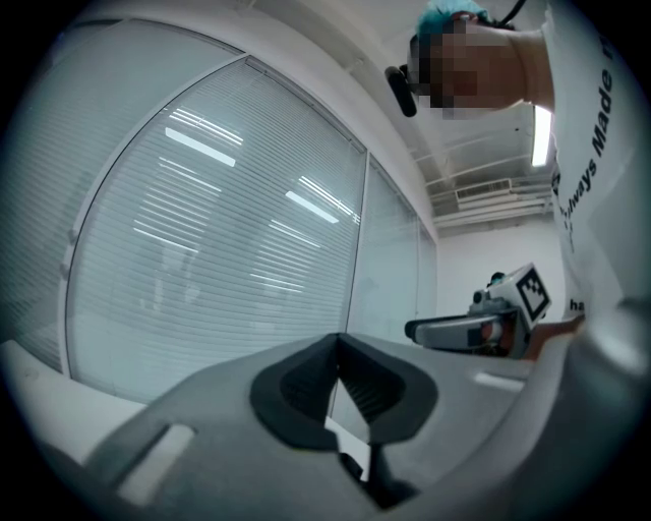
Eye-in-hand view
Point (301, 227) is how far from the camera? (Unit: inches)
31.5
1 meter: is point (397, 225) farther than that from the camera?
Yes
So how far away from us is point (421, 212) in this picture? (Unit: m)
2.296
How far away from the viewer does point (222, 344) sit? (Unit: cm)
50.4
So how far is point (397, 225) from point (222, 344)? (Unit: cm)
177.5
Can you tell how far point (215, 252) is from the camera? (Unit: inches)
20.9
